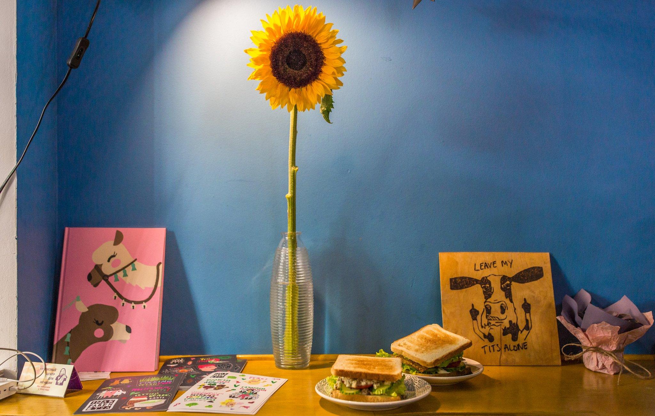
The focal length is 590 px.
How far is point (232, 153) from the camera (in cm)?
104.6
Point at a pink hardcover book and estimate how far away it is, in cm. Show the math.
Location: (110, 299)
Endpoints: (102, 370), (119, 228)
Size in the image = √((119 - 102)² + (370 - 228)²) = 143 px
Real size ≈ 24.2 cm
Depth = focal length · real size / size in the image = 590 · 24.2 / 143 = 99.8 cm
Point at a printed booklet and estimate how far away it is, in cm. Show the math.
Location: (200, 367)
Endpoints: (159, 372), (246, 362)
Size in the image = √((246 - 159)² + (372 - 362)²) = 88 px
Real size ≈ 14.4 cm
Depth = focal length · real size / size in the image = 590 · 14.4 / 88 = 96.5 cm
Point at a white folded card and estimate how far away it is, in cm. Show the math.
Location: (50, 380)
Endpoints: (18, 379), (81, 382)
Size in the image = √((81 - 18)² + (382 - 379)²) = 63 px
Real size ≈ 9.3 cm
Depth = focal length · real size / size in the image = 590 · 9.3 / 63 = 87.1 cm
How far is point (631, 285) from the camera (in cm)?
105.3
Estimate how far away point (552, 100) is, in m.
1.065
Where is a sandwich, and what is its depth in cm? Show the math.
Location: (431, 352)
Endpoints: (380, 350), (462, 354)
Size in the image = √((462 - 380)² + (354 - 350)²) = 82 px
Real size ≈ 12.9 cm
Depth = focal length · real size / size in the image = 590 · 12.9 / 82 = 92.8 cm
